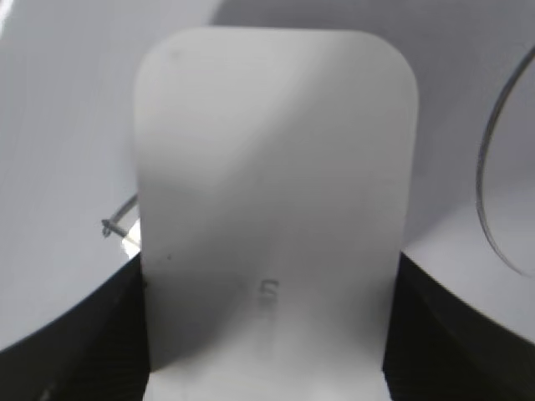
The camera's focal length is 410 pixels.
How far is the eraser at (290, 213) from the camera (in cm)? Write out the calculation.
Real size ~ 6.1 cm
Edge pixels: (140, 213), (405, 213)
Apparent size = 405 - 140 = 265 px
Distance from the camera = focal length * real size / apparent size = 410 * 6.1 / 265 = 9.4 cm
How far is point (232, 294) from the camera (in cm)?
9.7
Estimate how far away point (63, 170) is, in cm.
15.4
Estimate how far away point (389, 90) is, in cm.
8.7
